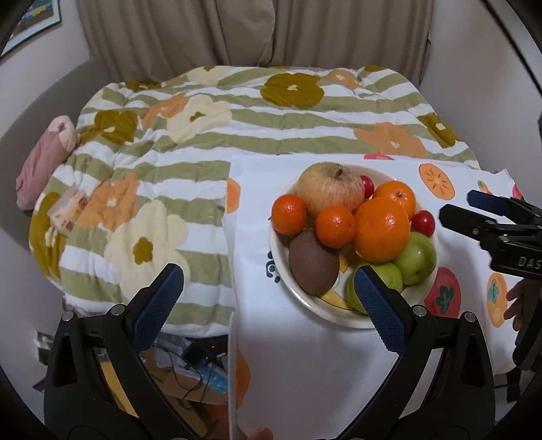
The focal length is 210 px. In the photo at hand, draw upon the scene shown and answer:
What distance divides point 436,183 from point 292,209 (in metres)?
0.290

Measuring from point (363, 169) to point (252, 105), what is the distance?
0.612 meters

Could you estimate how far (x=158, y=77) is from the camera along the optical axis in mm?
1016

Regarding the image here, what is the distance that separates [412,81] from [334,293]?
1.549 m

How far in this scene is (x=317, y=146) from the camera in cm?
60.2

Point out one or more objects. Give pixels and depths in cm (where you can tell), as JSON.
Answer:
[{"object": "pink pillow", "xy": [44, 159]}, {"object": "apple", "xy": [330, 190], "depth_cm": 18.8}, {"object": "striped floral quilt", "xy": [203, 142], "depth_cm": 63.3}, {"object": "cream bowl", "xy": [281, 271], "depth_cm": 18.1}, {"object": "brown kiwi-like fruit", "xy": [313, 262], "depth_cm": 17.9}]

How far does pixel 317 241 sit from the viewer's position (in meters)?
0.187

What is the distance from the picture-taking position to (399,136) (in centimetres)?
61.6

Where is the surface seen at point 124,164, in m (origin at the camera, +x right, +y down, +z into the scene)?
(-0.510, -0.151, 0.598)

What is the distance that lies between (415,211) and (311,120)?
56.0cm

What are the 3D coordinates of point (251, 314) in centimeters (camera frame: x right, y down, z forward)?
(-1.8, 10.6, 18.5)

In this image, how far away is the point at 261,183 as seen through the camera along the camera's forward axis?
285 mm

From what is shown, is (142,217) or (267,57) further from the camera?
(267,57)

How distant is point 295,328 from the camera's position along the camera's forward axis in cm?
17.7

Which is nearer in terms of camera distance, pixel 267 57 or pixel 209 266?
pixel 209 266

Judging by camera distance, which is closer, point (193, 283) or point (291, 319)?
point (291, 319)

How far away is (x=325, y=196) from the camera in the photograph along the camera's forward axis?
18.9cm

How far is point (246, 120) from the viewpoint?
2.189ft
